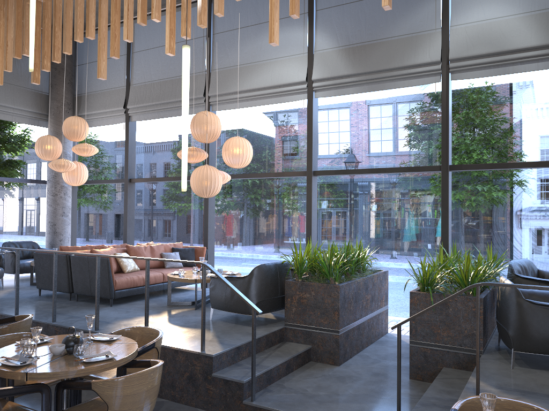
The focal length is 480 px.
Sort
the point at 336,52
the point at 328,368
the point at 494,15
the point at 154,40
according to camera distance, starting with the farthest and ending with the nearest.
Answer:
1. the point at 154,40
2. the point at 336,52
3. the point at 494,15
4. the point at 328,368

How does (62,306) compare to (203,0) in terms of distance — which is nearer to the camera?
(203,0)

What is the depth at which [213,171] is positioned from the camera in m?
6.81

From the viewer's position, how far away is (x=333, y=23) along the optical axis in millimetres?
7441

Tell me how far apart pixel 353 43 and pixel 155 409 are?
18.7ft

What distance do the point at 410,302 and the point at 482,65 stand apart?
3.47m

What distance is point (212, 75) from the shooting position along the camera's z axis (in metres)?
8.60

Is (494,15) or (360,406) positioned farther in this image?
(494,15)

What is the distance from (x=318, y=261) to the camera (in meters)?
5.80

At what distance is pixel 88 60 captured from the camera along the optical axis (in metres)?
10.4

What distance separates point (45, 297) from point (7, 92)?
4.70 metres

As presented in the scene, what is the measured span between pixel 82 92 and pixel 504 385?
9808mm

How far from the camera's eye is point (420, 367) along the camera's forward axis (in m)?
4.84

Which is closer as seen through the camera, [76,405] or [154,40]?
[76,405]

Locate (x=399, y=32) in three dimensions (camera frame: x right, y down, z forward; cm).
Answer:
(181, -251, 690)

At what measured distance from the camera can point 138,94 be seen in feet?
31.3

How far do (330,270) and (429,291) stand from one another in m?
1.11

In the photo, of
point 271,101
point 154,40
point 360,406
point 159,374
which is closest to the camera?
point 159,374

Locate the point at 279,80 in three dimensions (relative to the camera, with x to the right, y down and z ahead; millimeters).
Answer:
(84, -2073, 7839)

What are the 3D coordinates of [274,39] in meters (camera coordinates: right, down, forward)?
(0.00, -1.65, 4.72)

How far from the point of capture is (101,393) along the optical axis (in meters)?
3.18

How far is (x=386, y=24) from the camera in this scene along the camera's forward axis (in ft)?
23.0

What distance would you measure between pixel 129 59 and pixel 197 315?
5970 millimetres
